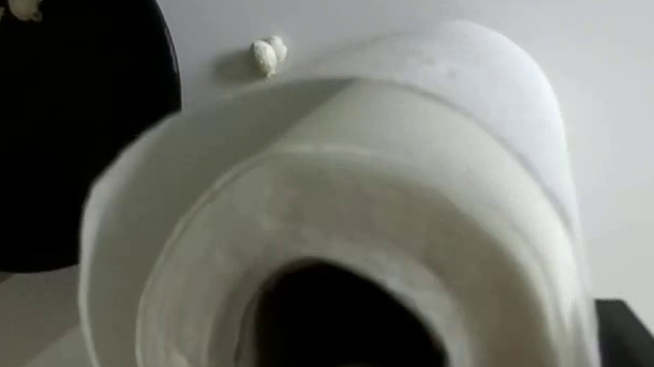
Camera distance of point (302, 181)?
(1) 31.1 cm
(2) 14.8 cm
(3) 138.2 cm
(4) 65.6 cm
(2)
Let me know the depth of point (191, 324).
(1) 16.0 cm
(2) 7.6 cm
(1)
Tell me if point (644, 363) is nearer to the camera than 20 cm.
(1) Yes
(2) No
(1)
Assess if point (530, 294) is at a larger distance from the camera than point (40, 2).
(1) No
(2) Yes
(1)
